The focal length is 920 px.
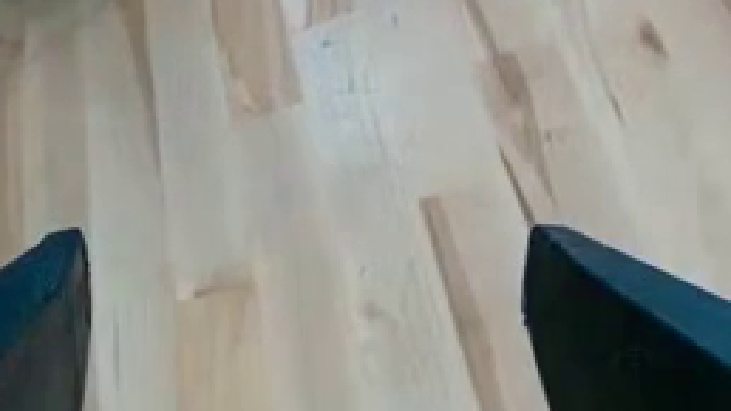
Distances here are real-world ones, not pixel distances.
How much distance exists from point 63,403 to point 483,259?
1.138ft

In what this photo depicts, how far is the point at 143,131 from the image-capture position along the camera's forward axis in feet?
1.716

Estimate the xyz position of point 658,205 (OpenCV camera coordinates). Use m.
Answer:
(0.124, -0.001, 0.418)

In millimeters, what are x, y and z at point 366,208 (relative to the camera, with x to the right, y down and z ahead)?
(-1, 1, 458)

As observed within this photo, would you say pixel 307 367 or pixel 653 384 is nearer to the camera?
pixel 653 384

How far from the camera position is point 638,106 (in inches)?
17.37

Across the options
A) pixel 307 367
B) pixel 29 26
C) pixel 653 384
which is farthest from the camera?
pixel 29 26

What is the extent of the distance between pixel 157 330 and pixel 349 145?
135 millimetres

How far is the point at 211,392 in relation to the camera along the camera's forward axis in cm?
43.7

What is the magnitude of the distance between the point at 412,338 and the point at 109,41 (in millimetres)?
282

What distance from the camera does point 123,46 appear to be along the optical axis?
560mm

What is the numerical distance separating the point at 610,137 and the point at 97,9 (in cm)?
33.5

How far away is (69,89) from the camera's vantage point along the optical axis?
55.7 cm

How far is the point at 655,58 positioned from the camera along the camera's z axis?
0.449 m

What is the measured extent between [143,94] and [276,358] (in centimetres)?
19.2

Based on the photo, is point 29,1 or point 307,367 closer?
point 307,367

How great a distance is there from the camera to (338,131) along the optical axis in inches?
19.02

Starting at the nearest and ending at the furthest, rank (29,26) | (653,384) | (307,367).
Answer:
(653,384) → (307,367) → (29,26)

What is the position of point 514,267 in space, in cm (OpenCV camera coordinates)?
(6.4, 2.7, 42.4)

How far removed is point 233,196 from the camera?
19.04 inches

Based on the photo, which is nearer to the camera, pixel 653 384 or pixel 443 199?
pixel 653 384

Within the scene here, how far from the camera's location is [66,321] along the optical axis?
0.091m

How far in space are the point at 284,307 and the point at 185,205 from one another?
8.7cm
